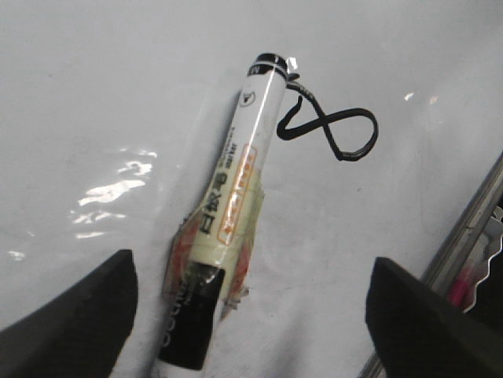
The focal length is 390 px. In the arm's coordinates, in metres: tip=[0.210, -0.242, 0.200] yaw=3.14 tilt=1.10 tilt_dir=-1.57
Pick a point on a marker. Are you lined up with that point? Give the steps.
Marker: at (225, 213)
Going straight down, the gripper lands at: (245, 344)
Gap right in the image ≈ -0.008 m
Gap up in the image ≈ 0.021 m
Image right, in the arm's axes = (cos(yaw), sin(yaw)) = (cos(3.14), sin(3.14)) = (-1.000, 0.002)
Image up, in the arm's axes = (-sin(yaw), cos(yaw)) = (-0.002, -1.000)
Move = gap right * image right + gap up * image up = -0.008 * (-1.000, 0.002) + 0.021 * (-0.002, -1.000) = (0.008, -0.021) m
Goal = tip + move = (0.210, -0.242) + (0.008, -0.021) = (0.218, -0.263) m
Length of the move = sqrt(0.008^2 + (-0.021)^2) = 0.022 m
Lined up (within 0.02 m)? 0.022 >= 0.02, so no
